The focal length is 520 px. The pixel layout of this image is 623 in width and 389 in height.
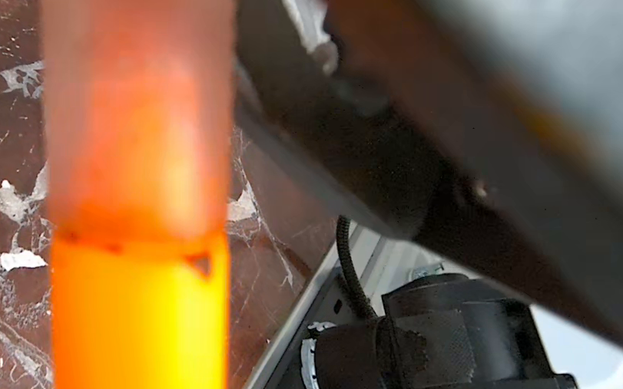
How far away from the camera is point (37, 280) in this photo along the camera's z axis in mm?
260

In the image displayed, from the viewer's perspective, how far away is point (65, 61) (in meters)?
0.036

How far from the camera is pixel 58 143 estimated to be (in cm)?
3.8

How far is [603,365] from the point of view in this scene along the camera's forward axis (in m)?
0.330

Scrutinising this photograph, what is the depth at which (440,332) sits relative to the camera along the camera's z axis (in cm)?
34.3

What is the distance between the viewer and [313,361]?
0.403 m

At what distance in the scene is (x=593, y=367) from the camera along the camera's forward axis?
0.330m
